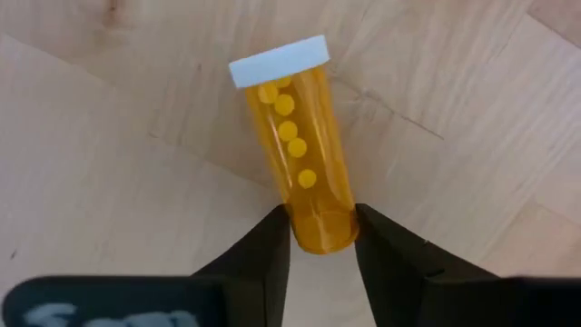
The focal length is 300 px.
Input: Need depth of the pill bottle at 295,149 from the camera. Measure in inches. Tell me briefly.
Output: 3.3 in or so.
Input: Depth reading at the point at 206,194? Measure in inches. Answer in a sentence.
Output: It's 4.1 in away.
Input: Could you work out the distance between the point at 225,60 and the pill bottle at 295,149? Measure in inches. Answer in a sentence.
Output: I'd say 1.4 in.
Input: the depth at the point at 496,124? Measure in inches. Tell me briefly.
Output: Looks like 4.2 in.
